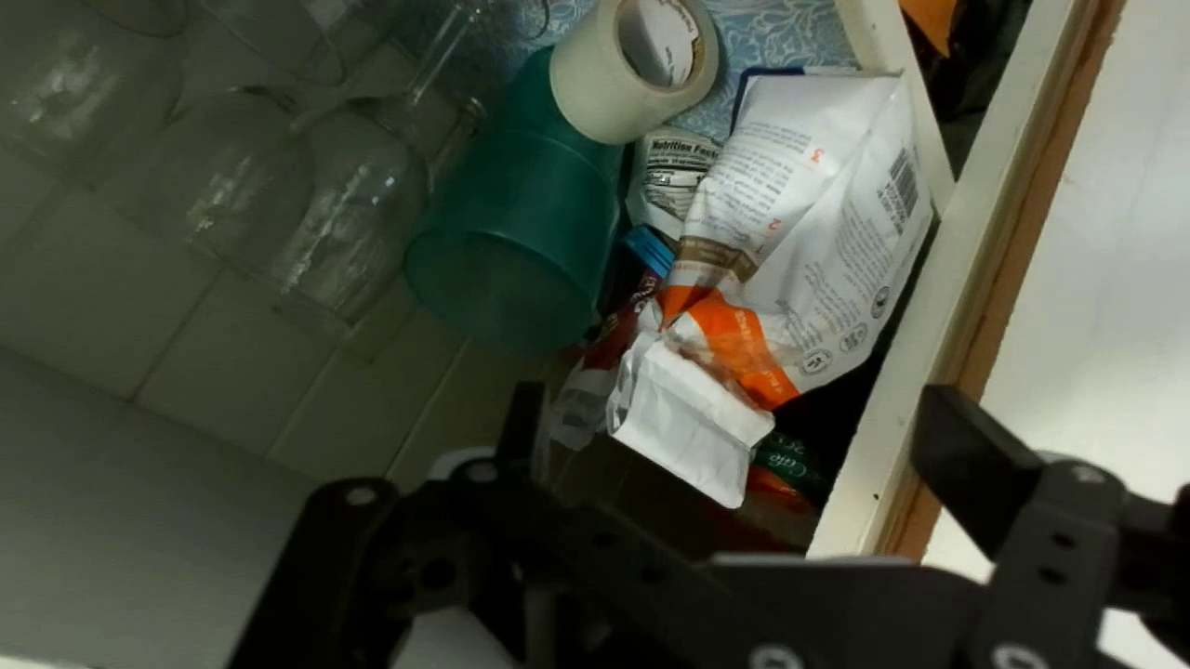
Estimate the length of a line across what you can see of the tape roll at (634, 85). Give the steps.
Physical size: about 7.2 cm
Edges: (550, 72), (717, 72)
Size in pixels = 717 - 550 = 167 px
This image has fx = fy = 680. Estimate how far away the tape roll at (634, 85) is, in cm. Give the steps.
Distance = focal length * physical size / size in pixels = 680 * 7.2 / 167 = 29.3 cm
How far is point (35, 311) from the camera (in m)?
0.341
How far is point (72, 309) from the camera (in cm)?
35.1
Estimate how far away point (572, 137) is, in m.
0.302
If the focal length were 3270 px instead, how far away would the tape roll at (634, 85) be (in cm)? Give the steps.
Distance = focal length * physical size / size in pixels = 3270 * 7.2 / 167 = 141.0 cm
